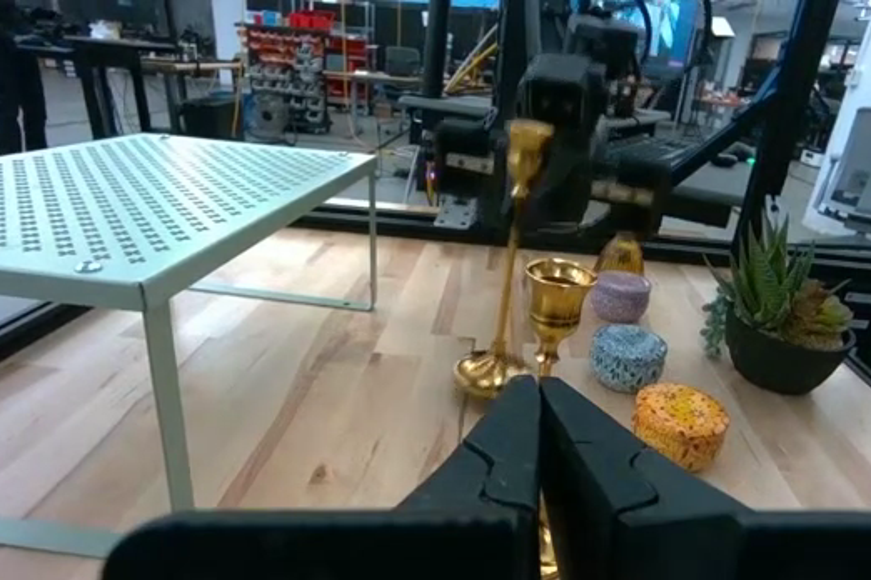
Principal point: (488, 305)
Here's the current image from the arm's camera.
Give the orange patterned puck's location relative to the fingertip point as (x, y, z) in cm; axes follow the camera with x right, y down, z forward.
(11.8, 5.7, 25.3)

